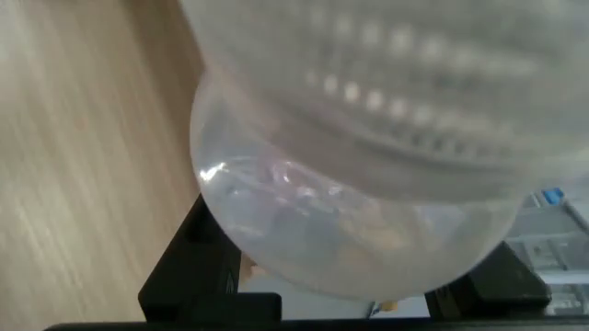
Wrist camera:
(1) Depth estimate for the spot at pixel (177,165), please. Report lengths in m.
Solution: 0.48 m
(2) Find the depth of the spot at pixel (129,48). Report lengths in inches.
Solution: 18 in
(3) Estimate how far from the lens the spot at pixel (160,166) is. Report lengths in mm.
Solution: 453 mm
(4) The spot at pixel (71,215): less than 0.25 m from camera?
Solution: No
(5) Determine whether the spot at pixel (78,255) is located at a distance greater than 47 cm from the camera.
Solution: No
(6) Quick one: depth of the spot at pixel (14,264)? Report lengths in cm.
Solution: 29 cm
